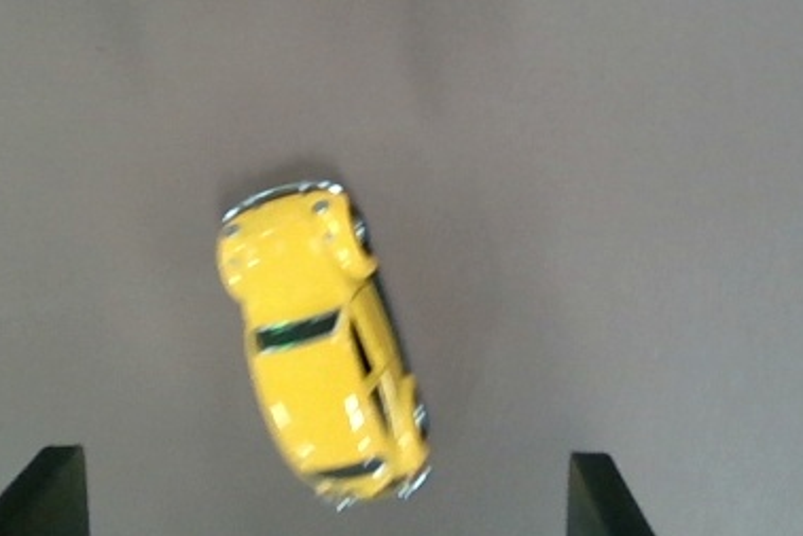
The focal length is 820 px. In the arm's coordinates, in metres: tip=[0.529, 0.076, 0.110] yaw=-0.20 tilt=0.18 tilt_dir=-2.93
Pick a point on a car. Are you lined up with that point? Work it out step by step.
Car: at (320, 344)
Going straight down, the gripper lands at: (408, 284)
Error right in the image ≈ -0.023 m
Error up in the image ≈ -0.009 m
Image right, in the arm's axes = (cos(yaw), sin(yaw)) = (cos(-0.20), sin(-0.20)) = (0.980, -0.199)
Image up, in the arm's axes = (-sin(yaw), cos(yaw)) = (0.199, 0.980)
Move = error right × image right + error up × image up = -0.023 × (0.980, -0.199) + (-0.009) × (0.199, 0.980) = (-0.024, -0.004) m
Target = tip + move = (0.529, 0.076) + (-0.024, -0.004) = (0.505, 0.072) m
Distance to move = √((-0.024)² + (-0.004)²) = 0.024 m
Lined up (within 0.02 m)? 0.024 ≥ 0.02, so no
